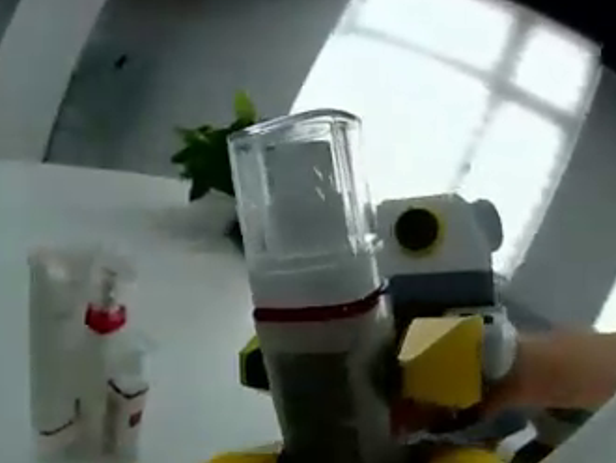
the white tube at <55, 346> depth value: 22.7 centimeters
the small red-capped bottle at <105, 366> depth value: 27.6 centimeters
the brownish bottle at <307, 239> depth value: 7.9 centimeters
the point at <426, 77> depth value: 226.5 centimeters
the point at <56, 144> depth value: 296.7 centimeters
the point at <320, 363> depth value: 8.2 centimeters
